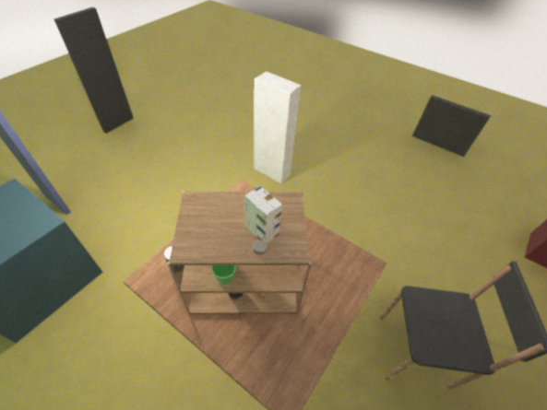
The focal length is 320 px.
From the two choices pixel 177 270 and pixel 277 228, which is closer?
pixel 277 228

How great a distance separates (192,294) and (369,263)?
2.697 feet

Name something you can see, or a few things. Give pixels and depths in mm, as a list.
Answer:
- cup [223, 273]: 1188 mm
- box [262, 214]: 941 mm

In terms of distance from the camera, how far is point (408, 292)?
187.5 cm

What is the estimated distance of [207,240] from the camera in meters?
1.04

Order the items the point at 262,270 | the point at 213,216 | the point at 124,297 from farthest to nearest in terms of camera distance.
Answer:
the point at 124,297 → the point at 262,270 → the point at 213,216

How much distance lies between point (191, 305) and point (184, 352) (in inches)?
36.13

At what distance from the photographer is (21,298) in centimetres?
187.2

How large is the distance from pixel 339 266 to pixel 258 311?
438 millimetres

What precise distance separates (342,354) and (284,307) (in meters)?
1.00

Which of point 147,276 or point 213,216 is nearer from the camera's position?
point 213,216

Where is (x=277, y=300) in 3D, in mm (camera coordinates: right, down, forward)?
(15, 409, 1344)

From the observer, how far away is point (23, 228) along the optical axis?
1823 millimetres

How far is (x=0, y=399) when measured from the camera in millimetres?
1795

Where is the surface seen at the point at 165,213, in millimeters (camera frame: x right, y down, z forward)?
(-944, 75, 2749)

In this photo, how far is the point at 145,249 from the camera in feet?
8.21

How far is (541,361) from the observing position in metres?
2.10

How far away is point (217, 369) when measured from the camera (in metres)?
1.97
